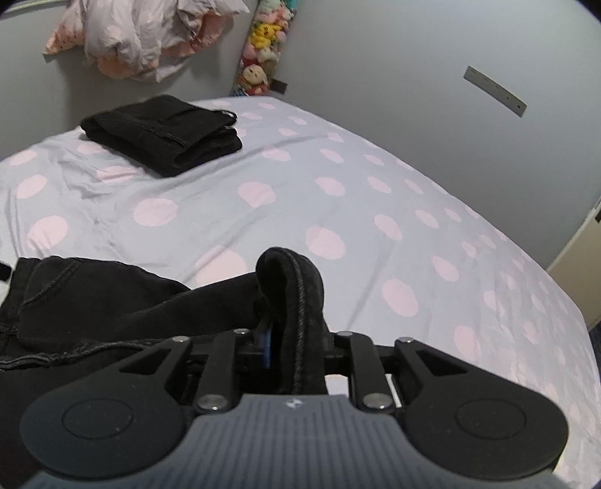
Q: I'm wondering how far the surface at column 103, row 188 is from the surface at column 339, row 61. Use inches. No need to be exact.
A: roughly 67 inches
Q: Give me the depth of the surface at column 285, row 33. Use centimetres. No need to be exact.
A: roughly 149 centimetres
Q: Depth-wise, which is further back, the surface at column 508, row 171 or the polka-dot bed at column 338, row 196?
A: the surface at column 508, row 171
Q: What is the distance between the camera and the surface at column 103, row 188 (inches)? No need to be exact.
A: roughly 14 inches
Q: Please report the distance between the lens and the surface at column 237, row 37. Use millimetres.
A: roughly 1469 millimetres
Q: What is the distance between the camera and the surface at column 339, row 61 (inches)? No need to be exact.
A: roughly 59 inches
